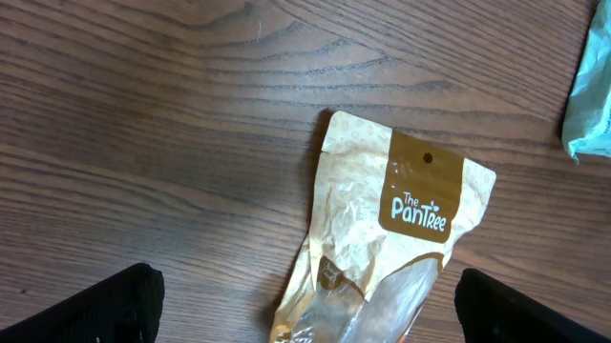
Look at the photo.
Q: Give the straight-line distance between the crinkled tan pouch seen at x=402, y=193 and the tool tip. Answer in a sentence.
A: Right now, the crinkled tan pouch seen at x=402, y=193 is 126 millimeters from the gripper tips.
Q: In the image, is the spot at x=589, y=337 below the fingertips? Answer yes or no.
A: Yes.
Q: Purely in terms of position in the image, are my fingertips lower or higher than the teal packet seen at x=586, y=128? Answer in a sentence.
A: In the image, the fingertips appear lower than the teal packet seen at x=586, y=128.
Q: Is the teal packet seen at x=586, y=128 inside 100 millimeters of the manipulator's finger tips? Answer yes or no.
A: No.
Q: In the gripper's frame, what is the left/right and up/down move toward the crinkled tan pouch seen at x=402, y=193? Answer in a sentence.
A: The in-plane displacement from the gripper axis to the crinkled tan pouch seen at x=402, y=193 amounts to 63 millimeters to the right and 30 millimeters down.
